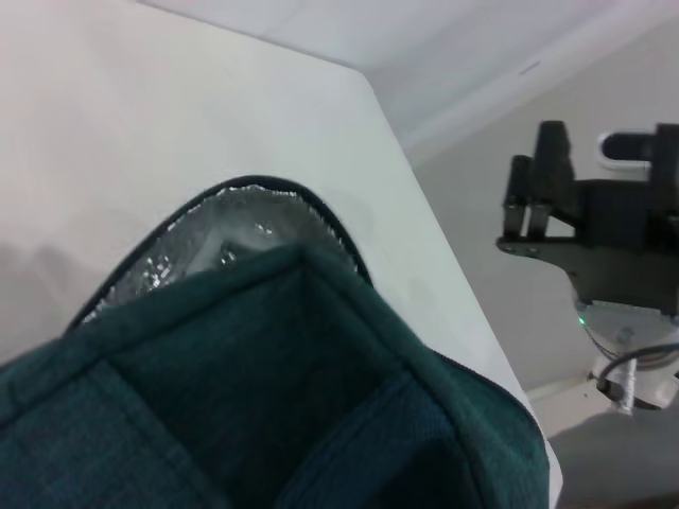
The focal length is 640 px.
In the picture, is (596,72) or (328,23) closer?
(328,23)

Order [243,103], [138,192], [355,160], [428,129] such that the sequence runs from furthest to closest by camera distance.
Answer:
[428,129]
[355,160]
[243,103]
[138,192]

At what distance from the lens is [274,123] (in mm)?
608

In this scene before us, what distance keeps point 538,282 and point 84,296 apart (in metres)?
1.29

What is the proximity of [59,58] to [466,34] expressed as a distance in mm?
605

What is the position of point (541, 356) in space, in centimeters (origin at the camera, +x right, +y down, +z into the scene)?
(49.1, 23.4, 152.7)

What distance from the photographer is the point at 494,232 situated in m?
1.50

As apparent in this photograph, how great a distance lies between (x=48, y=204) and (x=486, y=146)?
1.24 meters

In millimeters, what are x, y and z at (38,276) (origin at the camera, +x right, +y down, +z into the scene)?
(-148, 9, 328)

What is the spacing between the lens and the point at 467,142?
1.48m

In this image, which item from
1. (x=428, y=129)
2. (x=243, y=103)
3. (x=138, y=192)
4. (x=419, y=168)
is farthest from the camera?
(x=419, y=168)

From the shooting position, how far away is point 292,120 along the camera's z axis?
64.3 centimetres

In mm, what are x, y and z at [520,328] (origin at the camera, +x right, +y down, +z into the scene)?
(442, 167, 1529)

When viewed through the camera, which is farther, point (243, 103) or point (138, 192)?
point (243, 103)

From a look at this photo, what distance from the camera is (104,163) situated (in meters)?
0.40

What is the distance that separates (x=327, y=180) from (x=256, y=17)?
16.6 cm

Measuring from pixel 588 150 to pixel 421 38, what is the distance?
2.319ft

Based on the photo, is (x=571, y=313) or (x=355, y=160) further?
(x=571, y=313)

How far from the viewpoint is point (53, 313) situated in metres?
0.33

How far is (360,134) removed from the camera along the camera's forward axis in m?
0.78

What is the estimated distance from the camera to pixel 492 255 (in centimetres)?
151.4

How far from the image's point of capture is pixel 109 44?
1.501 feet

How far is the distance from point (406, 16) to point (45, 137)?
1.591 ft
